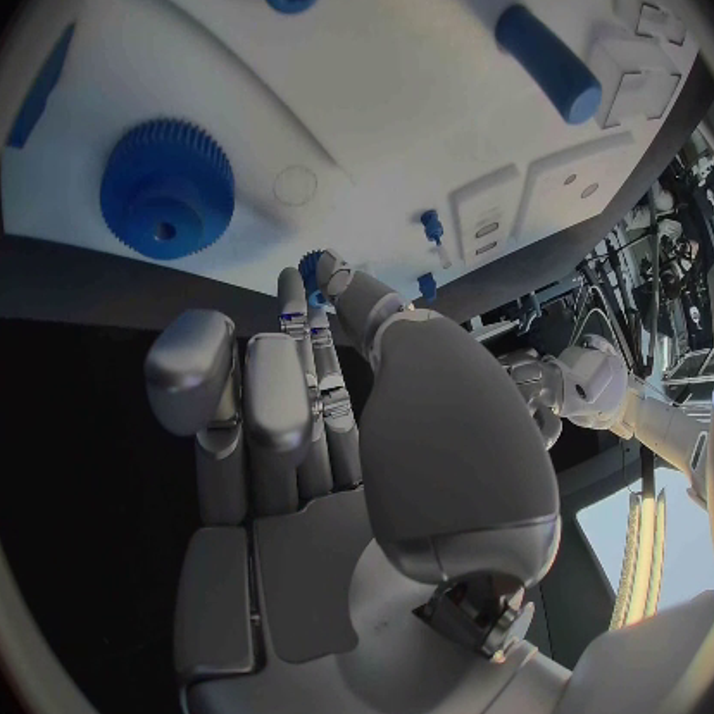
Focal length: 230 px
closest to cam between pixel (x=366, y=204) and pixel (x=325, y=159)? pixel (x=325, y=159)
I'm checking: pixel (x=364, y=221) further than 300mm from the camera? no
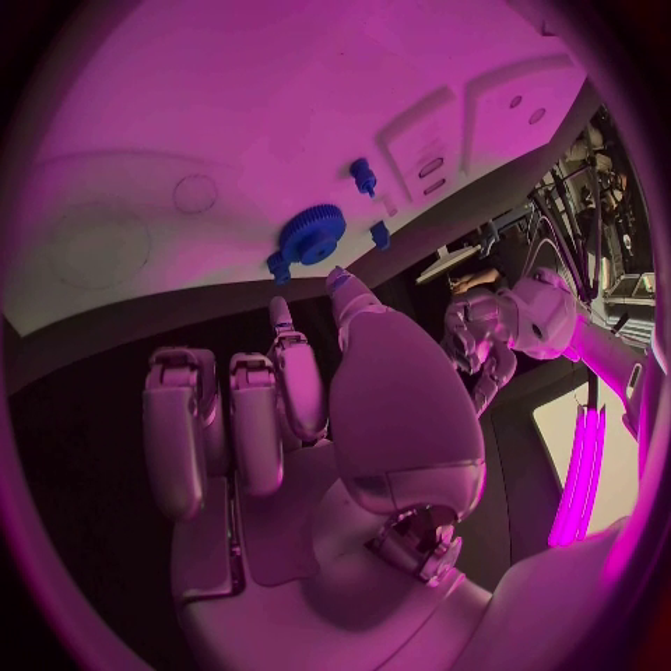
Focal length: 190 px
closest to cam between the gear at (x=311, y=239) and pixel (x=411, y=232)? the gear at (x=311, y=239)
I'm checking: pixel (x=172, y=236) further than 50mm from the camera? yes
